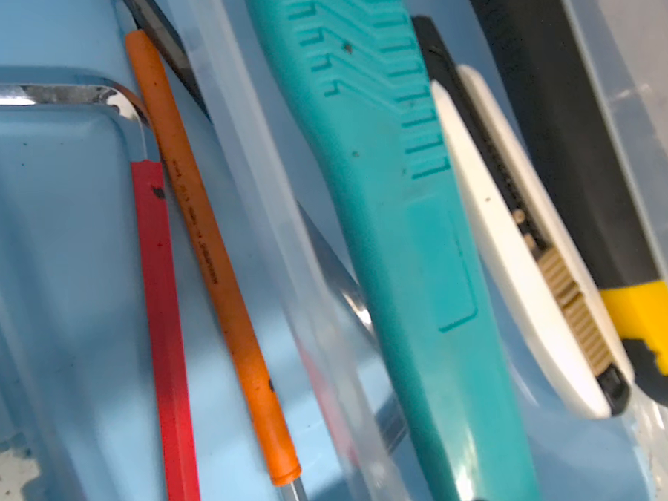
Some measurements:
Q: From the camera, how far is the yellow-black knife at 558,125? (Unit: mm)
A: 120 mm or so.
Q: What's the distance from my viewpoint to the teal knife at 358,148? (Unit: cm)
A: About 10.0 cm from the camera.
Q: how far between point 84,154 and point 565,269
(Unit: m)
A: 0.156 m or so.
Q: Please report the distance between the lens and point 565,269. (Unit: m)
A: 0.116 m or so.
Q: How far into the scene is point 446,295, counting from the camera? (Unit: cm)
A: It's roughly 10.4 cm from the lens.
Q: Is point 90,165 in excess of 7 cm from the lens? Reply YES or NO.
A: YES
